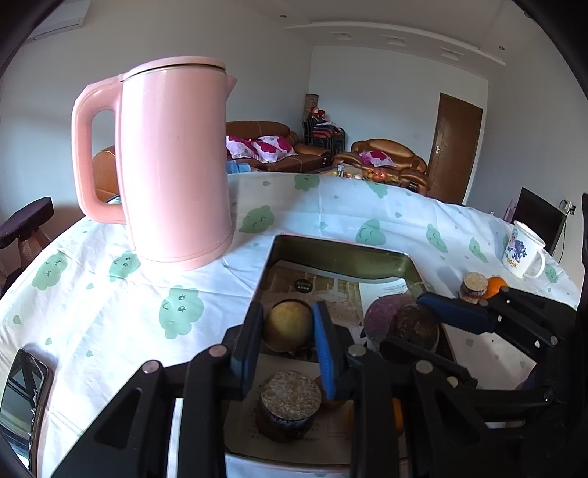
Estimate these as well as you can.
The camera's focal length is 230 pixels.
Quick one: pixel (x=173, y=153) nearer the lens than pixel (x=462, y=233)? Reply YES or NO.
YES
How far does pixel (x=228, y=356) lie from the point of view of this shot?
approximately 75 millimeters
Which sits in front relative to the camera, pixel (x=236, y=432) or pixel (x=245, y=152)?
pixel (x=236, y=432)
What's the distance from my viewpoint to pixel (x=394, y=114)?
approximately 3184 millimeters
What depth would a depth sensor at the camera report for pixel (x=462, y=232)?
approximately 357 millimeters
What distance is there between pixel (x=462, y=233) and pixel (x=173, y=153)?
approximately 501 millimeters
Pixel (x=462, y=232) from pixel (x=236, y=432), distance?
approximately 488 millimeters
